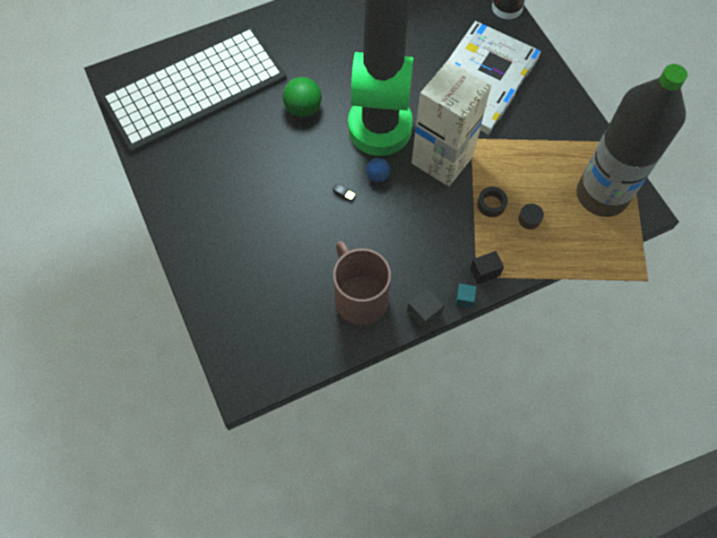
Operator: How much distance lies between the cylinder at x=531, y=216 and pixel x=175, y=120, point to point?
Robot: Estimated: 0.62m.
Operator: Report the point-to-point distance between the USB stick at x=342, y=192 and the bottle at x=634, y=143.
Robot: Looks like 0.45m.
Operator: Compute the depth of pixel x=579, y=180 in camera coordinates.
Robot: It's roughly 1.24m from the lens.
